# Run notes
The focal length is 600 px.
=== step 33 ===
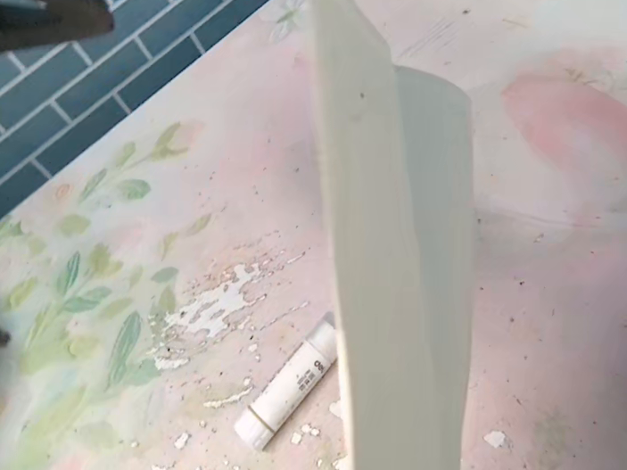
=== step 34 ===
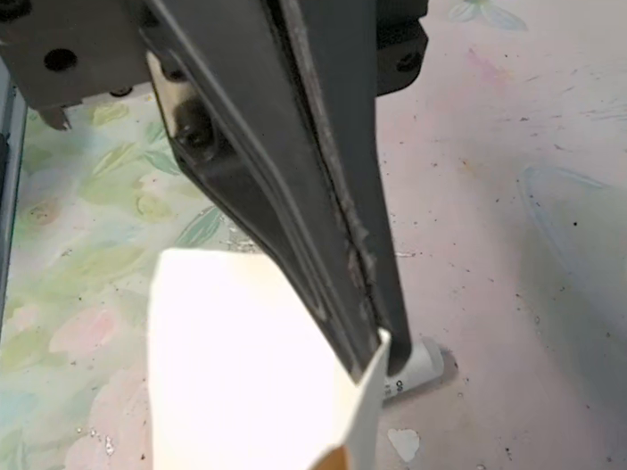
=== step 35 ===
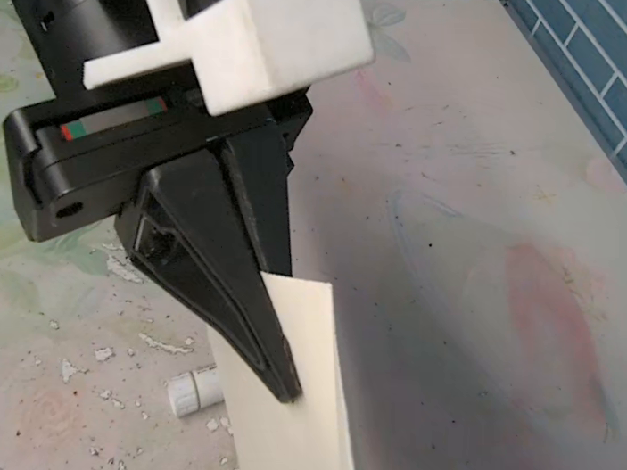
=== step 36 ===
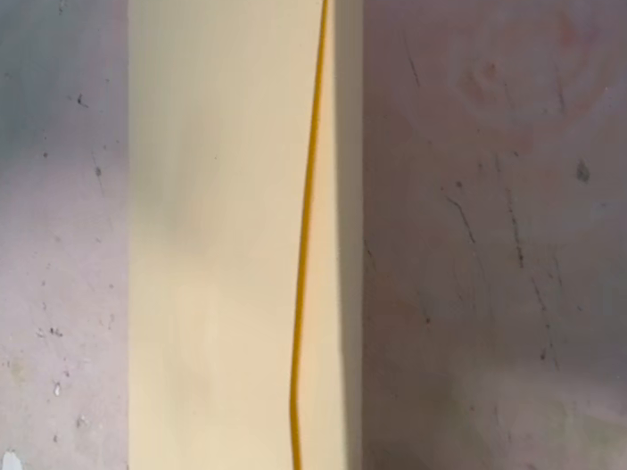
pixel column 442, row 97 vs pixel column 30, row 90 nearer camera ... pixel column 442, row 97
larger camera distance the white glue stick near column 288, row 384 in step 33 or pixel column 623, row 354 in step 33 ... white glue stick near column 288, row 384 in step 33
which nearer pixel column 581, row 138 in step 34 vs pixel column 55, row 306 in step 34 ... pixel column 55, row 306 in step 34
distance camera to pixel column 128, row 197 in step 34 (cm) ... 50.7
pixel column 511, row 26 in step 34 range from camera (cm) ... 62.9
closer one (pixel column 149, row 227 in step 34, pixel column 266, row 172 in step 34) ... pixel column 266, row 172 in step 34
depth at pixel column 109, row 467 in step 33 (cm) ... 46.6
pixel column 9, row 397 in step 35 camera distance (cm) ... 42.1
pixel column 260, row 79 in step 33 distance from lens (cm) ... 67.3
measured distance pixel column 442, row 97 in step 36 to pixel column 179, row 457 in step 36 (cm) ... 12.8
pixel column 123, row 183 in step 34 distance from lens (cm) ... 51.6
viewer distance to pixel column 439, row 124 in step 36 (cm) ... 14.6
